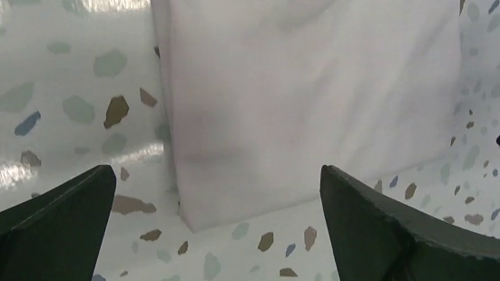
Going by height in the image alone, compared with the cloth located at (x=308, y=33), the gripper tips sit lower.
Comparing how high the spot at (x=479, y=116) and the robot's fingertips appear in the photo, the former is higher.
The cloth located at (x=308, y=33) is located 0.139m from the end effector's fingertips.
